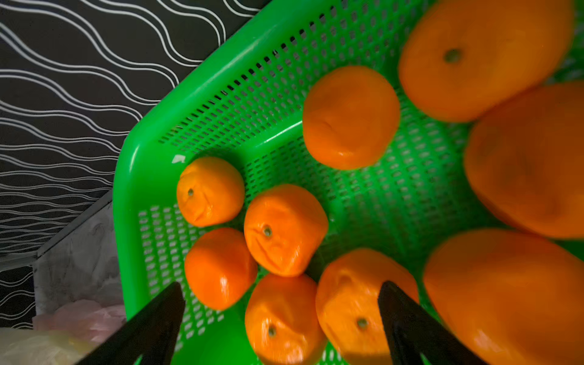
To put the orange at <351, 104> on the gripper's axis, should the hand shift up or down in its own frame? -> up
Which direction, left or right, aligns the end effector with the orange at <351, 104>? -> right
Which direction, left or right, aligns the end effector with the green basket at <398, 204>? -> right
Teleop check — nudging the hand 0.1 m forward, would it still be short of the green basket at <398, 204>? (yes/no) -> no
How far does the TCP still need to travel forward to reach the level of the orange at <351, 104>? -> about 9.1 cm
